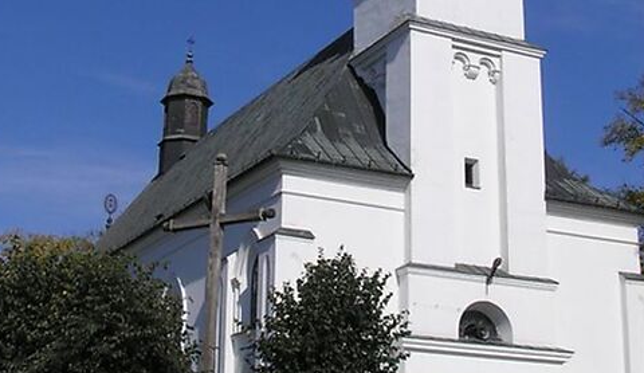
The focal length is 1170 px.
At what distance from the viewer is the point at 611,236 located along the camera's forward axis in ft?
97.0

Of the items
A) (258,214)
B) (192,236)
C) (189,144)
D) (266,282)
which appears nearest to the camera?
(258,214)

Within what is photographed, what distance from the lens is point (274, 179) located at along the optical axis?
26740mm

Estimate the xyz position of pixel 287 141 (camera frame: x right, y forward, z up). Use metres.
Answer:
(-0.80, 27.30, 1.05)

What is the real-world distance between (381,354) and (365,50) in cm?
1058

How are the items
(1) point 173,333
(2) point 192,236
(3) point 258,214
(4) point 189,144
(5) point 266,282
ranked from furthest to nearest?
(4) point 189,144 → (2) point 192,236 → (5) point 266,282 → (1) point 173,333 → (3) point 258,214

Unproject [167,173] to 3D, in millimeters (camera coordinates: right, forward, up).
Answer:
(-6030, 45614, 497)

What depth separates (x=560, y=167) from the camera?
31193mm

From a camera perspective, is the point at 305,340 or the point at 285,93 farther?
the point at 285,93

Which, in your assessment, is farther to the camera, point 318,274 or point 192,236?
point 192,236

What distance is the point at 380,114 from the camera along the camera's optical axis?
29.0 metres

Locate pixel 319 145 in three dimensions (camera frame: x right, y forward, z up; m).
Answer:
(-0.05, 27.24, 0.95)

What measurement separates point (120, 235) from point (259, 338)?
67.8ft

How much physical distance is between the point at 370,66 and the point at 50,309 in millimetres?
11503

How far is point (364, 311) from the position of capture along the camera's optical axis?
70.9ft

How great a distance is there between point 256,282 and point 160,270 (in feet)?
28.6

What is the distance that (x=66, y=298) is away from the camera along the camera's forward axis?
70.1 feet

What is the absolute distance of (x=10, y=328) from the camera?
22.1m

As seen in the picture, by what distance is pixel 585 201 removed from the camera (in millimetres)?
29164

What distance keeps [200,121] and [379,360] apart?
28108 millimetres

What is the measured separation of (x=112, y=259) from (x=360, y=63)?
10529mm

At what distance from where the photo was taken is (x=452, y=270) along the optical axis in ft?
87.0

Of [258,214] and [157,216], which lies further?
[157,216]
